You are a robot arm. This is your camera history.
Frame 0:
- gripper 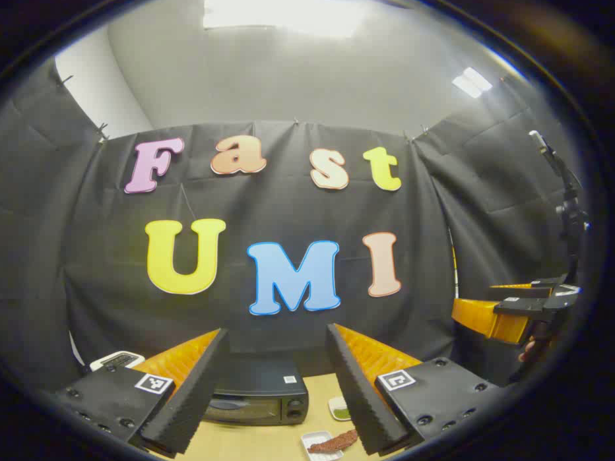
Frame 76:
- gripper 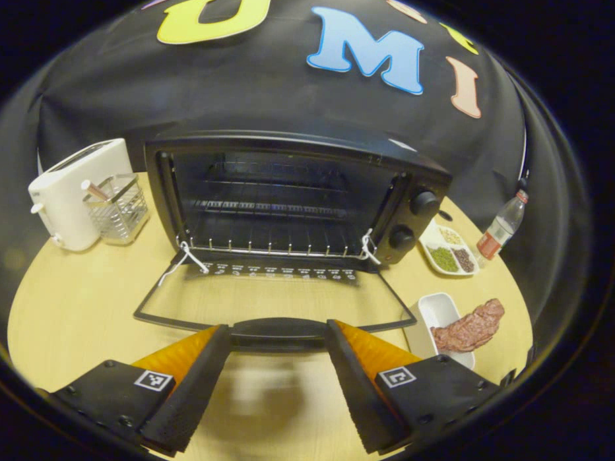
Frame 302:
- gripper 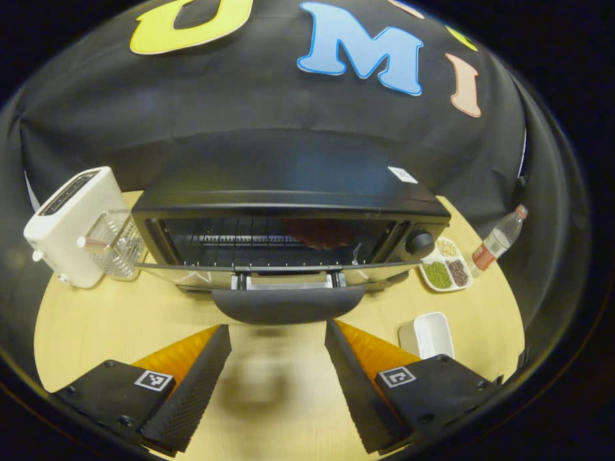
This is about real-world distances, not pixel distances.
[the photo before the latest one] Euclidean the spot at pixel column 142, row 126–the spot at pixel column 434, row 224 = 780 mm
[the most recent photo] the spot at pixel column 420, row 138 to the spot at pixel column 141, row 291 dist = 820 mm
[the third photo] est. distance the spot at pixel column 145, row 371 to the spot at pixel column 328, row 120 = 592 mm
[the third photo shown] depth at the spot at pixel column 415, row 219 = 196 mm
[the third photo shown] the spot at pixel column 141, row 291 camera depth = 239 mm
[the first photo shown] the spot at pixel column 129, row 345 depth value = 526 mm
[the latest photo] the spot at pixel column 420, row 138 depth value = 546 mm
